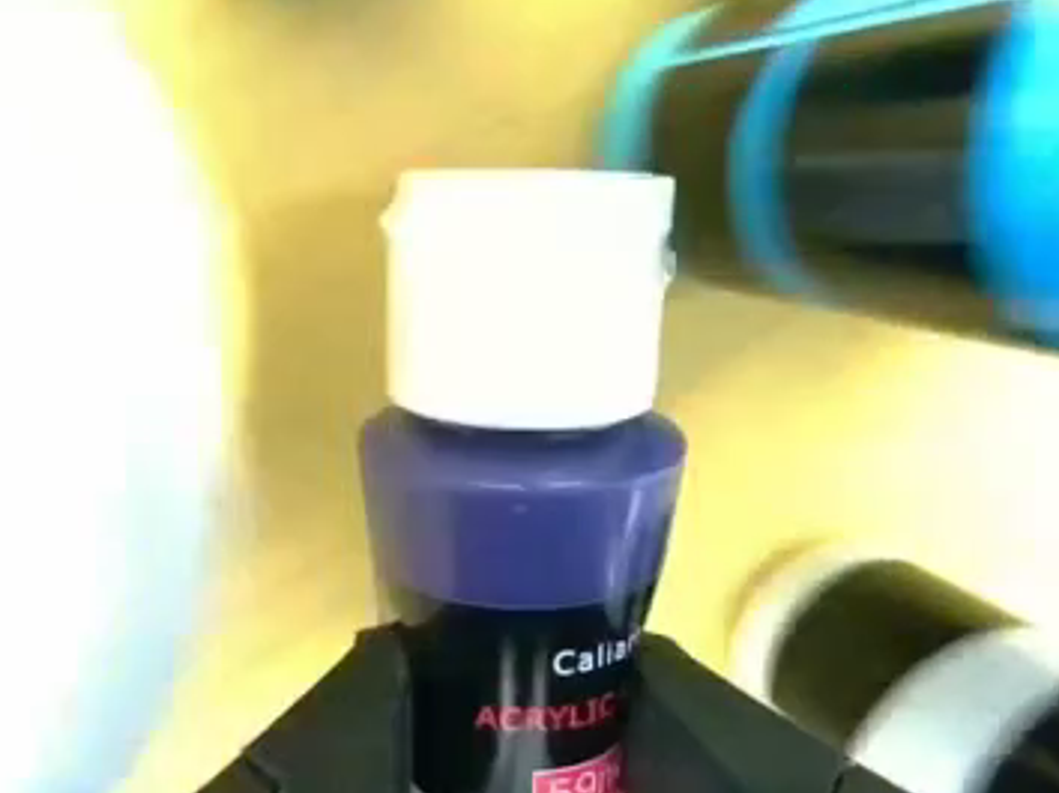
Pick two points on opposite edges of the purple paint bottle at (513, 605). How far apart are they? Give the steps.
True size ≈ 2.5 cm
Edges: (387, 605), (647, 605)
Size in the image = 647 − 387 = 260 px
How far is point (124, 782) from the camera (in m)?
0.135
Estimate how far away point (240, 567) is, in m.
0.129
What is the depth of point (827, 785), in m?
0.068
